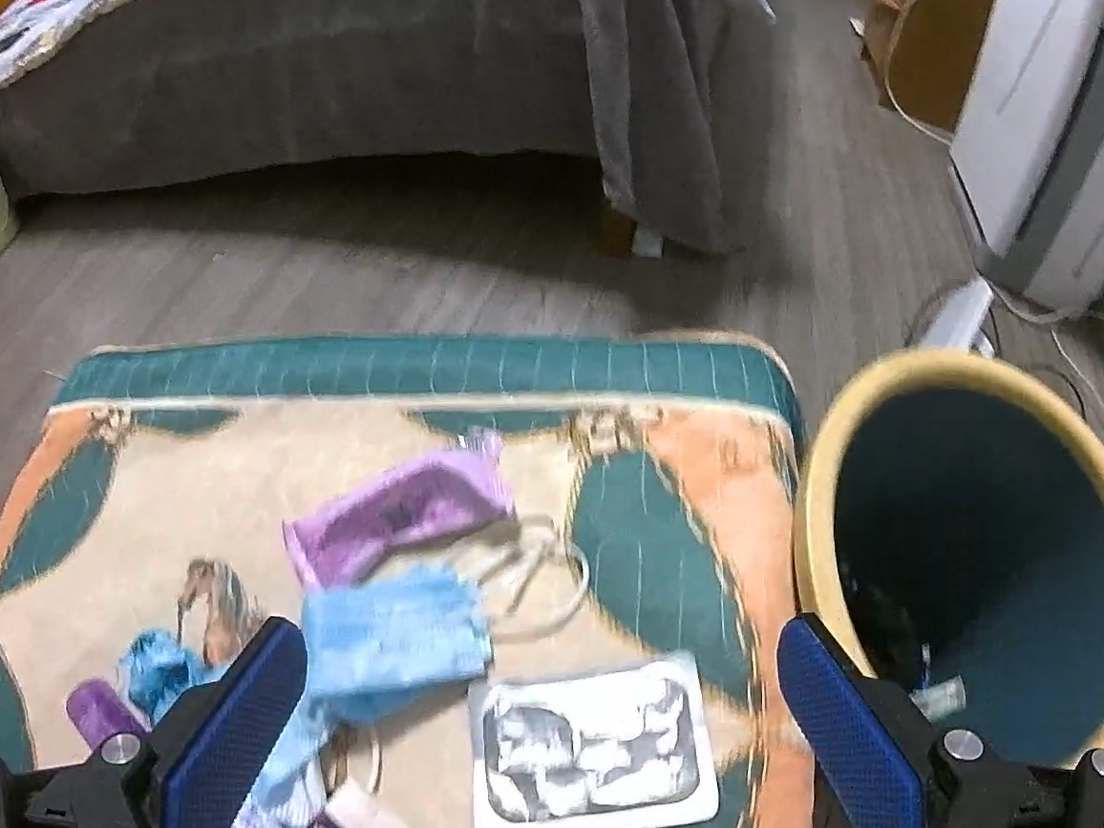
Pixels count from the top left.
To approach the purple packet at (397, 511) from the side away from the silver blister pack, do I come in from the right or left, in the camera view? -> left
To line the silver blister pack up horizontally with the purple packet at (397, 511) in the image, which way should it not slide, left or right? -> right
